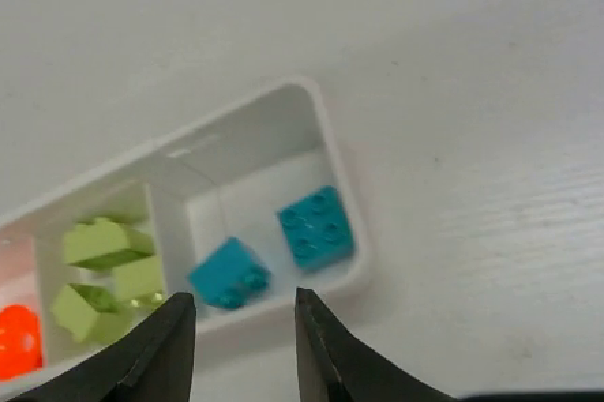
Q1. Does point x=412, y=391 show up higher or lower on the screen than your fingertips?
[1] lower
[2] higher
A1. [1]

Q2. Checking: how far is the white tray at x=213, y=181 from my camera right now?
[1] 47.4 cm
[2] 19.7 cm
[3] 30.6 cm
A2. [3]

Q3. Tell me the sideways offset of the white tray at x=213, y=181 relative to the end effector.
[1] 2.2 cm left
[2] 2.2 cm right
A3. [1]

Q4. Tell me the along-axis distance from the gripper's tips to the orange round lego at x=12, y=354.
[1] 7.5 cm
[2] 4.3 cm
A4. [1]

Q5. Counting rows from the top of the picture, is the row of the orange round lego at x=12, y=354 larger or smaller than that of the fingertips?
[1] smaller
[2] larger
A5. [2]

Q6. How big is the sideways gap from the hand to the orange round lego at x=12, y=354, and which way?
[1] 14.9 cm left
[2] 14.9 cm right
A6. [1]

